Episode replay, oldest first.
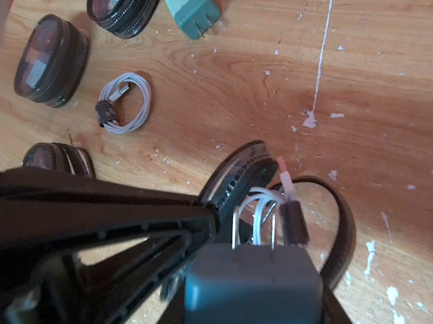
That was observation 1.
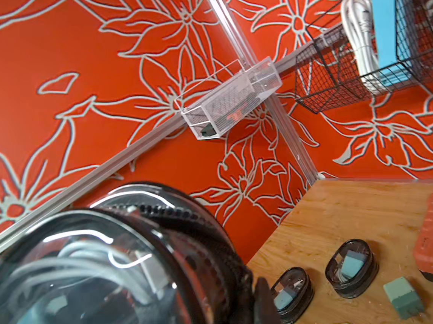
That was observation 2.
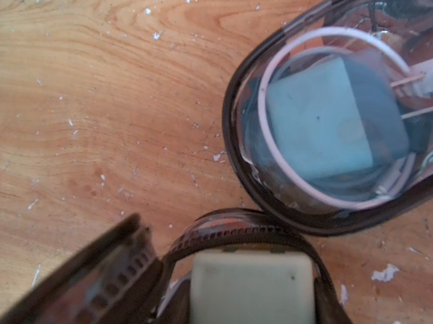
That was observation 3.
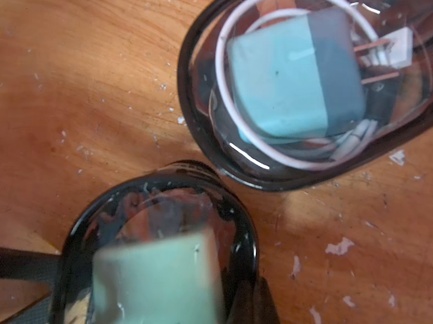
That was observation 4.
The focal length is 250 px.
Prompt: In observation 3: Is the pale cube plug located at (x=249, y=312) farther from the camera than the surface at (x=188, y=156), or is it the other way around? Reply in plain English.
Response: The surface at (x=188, y=156) is further.

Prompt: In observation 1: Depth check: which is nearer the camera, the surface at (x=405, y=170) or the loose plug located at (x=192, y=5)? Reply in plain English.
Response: It looks like the surface at (x=405, y=170) is nearer.

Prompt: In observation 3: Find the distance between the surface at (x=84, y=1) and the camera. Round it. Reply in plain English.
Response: Roughly 0.18 m from the viewpoint.

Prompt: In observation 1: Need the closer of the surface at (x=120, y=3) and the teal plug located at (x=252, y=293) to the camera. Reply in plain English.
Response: It looks like the teal plug located at (x=252, y=293) is nearer.

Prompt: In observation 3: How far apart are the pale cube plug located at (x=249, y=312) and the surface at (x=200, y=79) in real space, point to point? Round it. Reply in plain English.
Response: ~0.11 m

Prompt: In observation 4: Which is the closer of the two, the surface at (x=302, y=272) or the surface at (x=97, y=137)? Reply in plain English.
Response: The surface at (x=302, y=272), it seems.

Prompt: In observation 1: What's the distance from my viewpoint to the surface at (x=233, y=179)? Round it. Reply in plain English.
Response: Close to 0.12 m.

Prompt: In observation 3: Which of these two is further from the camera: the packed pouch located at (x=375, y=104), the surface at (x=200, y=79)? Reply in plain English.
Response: The surface at (x=200, y=79) sits farther back.

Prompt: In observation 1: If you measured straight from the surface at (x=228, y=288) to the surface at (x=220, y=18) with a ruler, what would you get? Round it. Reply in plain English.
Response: ~0.25 m

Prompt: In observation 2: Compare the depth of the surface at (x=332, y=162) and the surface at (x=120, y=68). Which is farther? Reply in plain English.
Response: The surface at (x=332, y=162) sits farther back.

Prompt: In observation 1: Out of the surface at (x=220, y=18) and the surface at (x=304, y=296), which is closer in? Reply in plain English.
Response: It's the surface at (x=304, y=296).

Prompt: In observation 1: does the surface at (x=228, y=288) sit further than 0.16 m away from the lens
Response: No

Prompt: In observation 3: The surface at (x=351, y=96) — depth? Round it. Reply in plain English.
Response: It's 0.09 m away.

